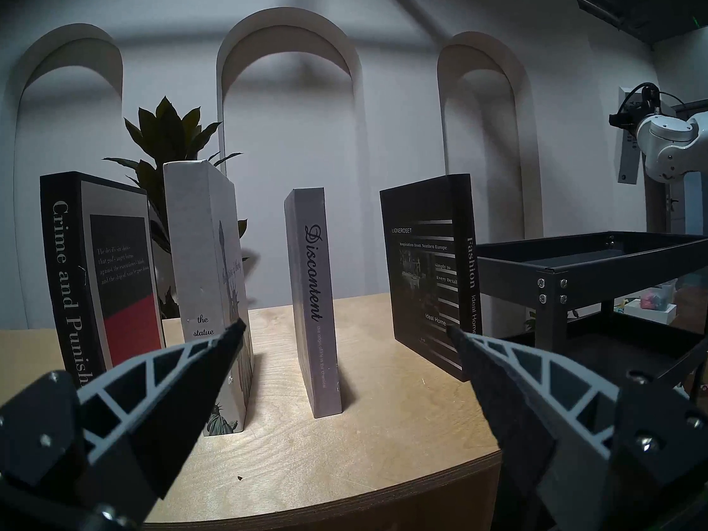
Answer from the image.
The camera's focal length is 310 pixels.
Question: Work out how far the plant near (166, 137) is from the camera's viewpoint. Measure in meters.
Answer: 1.180 m.

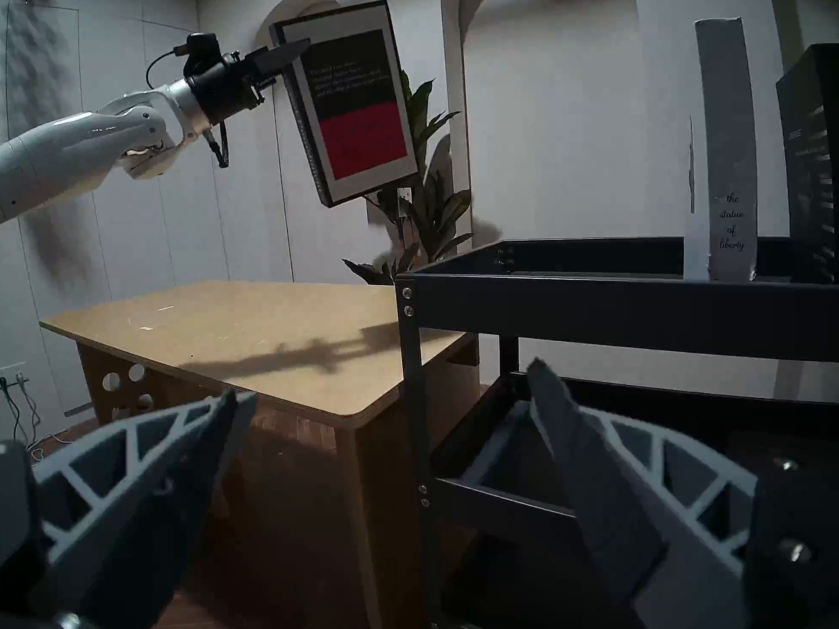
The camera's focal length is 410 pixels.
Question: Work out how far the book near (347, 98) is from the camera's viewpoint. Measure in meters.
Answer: 0.590 m.

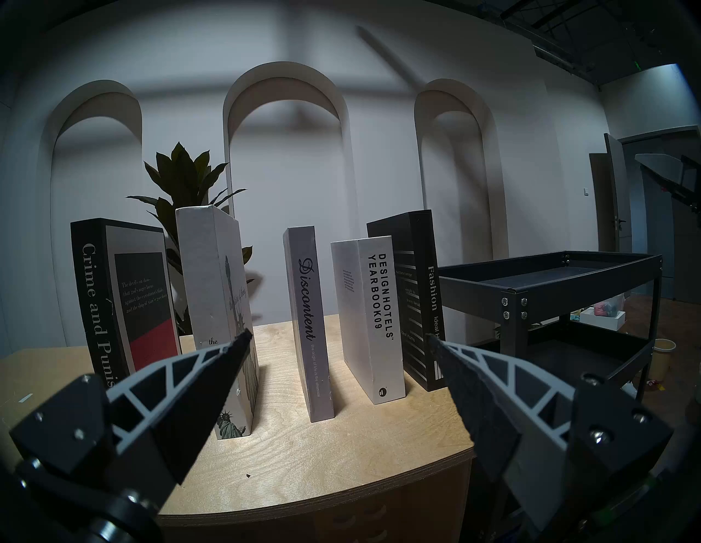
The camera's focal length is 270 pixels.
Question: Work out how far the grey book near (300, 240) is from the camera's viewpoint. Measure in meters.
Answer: 0.297 m.

